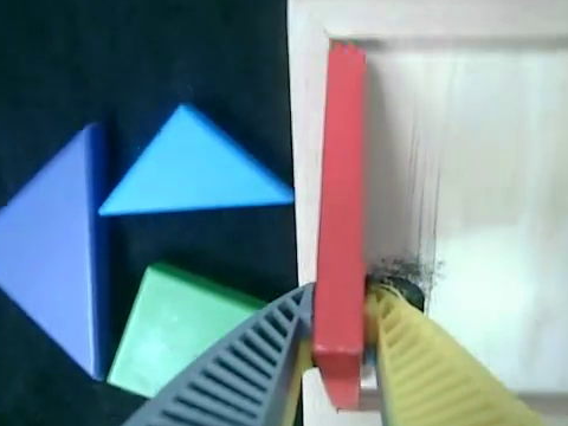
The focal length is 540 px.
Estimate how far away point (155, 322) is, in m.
0.134
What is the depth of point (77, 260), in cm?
12.8
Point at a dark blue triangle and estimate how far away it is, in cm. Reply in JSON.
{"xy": [53, 243], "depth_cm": 12.6}
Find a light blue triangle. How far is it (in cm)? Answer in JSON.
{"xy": [192, 166], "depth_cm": 12.4}
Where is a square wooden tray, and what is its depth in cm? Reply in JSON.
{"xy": [521, 12], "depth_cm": 11.5}
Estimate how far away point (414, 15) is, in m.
0.115
